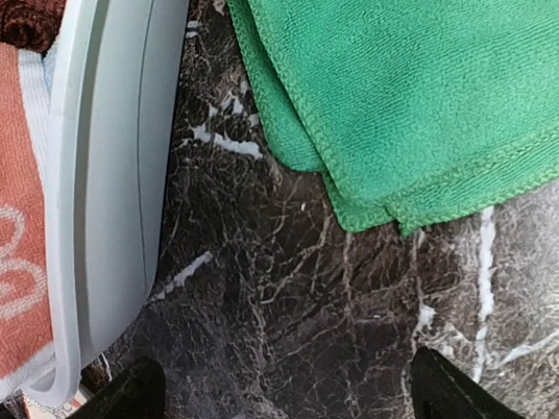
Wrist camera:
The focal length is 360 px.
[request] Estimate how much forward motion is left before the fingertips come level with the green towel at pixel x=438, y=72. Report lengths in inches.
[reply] 2.1 inches
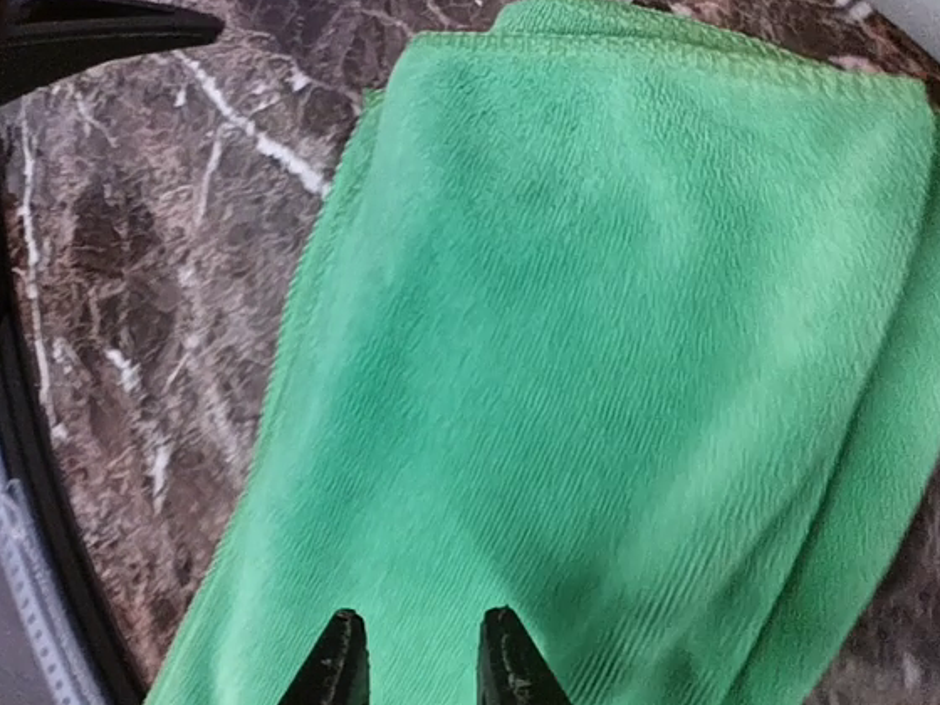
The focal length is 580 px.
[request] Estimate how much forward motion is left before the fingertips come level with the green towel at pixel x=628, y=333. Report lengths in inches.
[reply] 1.5 inches
